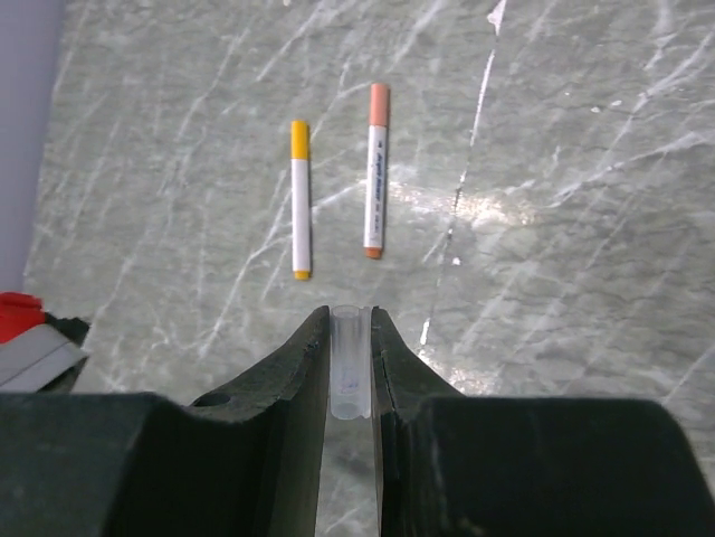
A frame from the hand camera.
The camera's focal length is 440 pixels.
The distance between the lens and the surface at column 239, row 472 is 0.053 m.
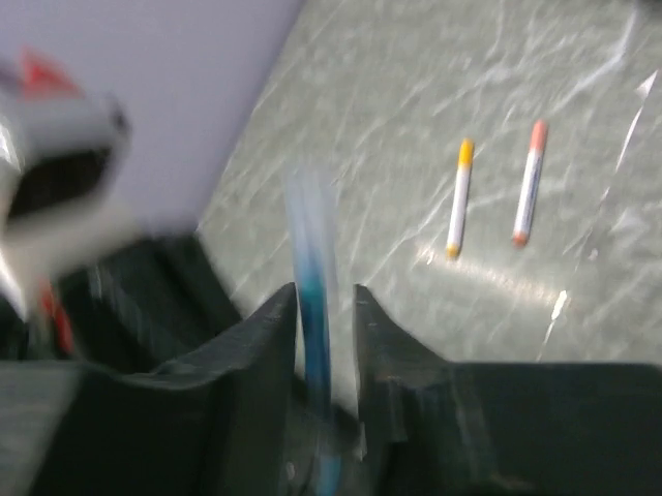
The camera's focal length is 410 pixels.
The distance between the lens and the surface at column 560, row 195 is 0.368 m.
